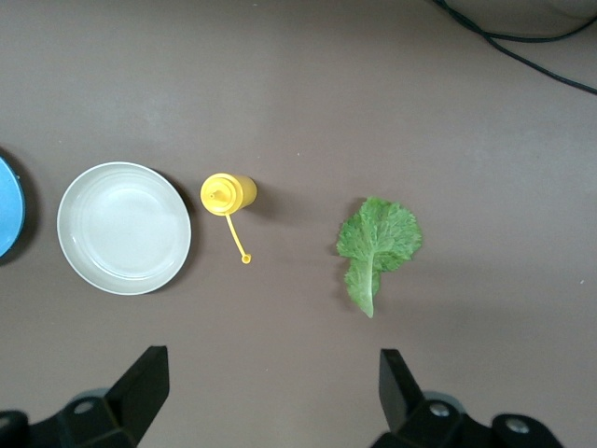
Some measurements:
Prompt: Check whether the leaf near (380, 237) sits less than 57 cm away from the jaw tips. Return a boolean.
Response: True

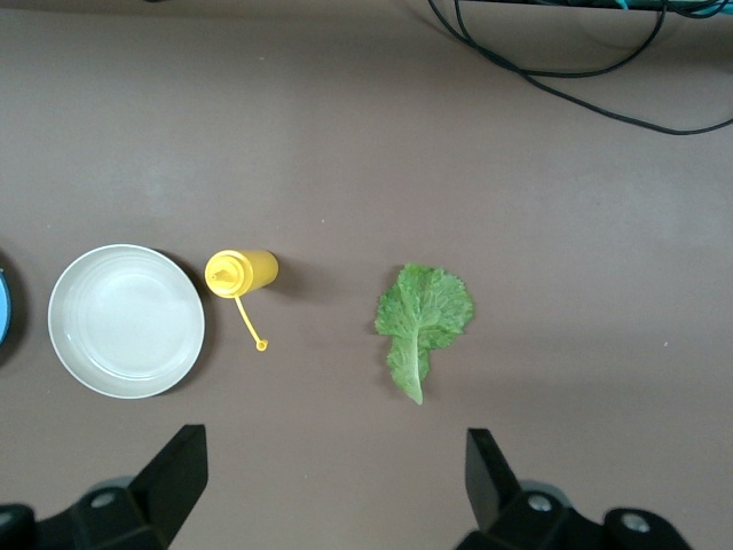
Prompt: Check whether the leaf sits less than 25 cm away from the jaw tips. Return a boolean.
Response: False

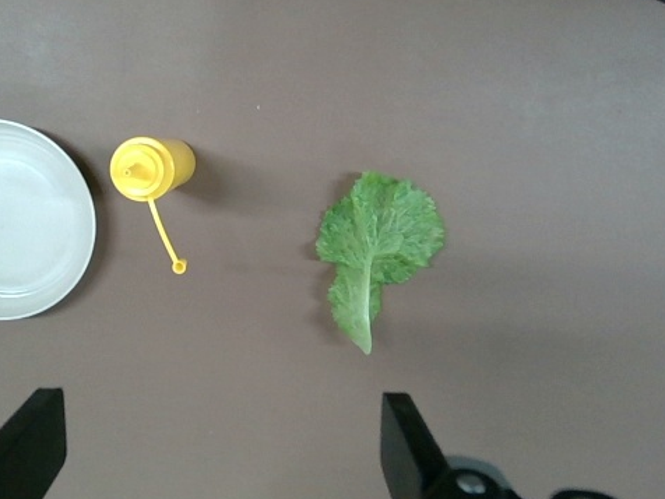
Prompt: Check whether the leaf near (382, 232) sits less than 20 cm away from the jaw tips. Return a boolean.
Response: False

